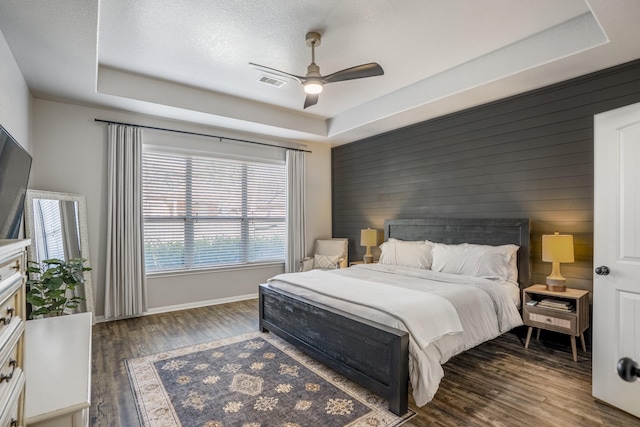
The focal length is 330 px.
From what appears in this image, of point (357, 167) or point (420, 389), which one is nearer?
point (420, 389)

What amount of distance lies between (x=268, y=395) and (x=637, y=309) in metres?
2.59

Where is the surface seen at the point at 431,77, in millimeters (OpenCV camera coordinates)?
(1330, -1623, 3908)

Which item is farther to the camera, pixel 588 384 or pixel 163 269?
pixel 163 269

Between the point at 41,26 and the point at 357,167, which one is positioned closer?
the point at 41,26

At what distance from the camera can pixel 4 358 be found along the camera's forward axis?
103cm

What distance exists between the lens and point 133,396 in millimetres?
2441

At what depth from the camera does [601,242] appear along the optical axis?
235cm

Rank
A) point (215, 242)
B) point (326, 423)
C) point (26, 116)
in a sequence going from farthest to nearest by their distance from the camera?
point (215, 242), point (26, 116), point (326, 423)

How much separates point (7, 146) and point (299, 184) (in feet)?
14.3

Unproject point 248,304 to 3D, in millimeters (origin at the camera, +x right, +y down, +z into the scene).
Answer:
(-1109, 1412, 5082)

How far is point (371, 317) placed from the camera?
2498mm

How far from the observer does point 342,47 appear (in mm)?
3209

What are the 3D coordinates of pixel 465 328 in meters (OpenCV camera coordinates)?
(1.19, 0.94, 2.67)

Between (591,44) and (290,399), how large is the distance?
12.1 feet

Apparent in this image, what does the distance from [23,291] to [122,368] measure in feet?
6.35

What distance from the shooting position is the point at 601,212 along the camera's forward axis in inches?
93.4

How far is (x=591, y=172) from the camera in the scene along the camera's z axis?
3180mm

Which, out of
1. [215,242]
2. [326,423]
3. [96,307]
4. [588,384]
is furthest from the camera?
[215,242]

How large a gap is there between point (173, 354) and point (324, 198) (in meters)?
3.88

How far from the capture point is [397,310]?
238 cm

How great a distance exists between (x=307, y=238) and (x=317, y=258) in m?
0.50

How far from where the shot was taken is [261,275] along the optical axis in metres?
5.59
